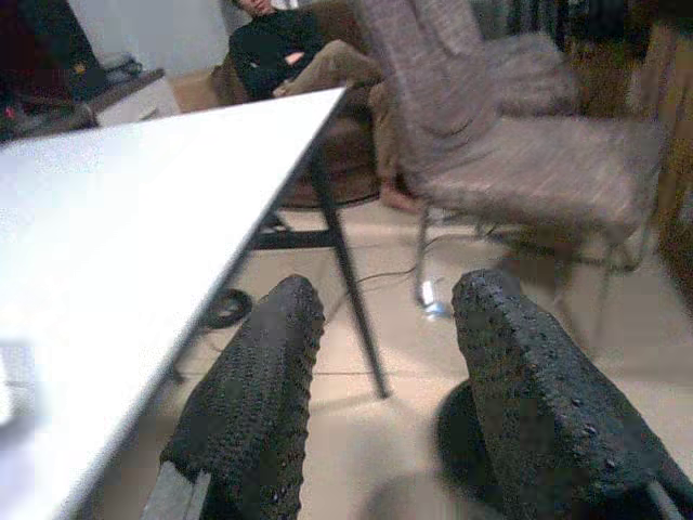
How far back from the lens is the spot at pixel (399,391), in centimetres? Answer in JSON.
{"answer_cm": 104.0}

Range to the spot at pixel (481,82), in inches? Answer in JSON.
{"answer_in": 43.5}

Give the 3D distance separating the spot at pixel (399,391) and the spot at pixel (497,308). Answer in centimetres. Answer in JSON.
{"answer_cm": 101.4}

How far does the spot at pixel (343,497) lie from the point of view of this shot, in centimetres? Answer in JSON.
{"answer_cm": 88.0}

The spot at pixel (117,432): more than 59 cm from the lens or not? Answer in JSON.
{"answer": false}

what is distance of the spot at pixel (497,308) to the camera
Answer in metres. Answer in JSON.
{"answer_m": 0.077}

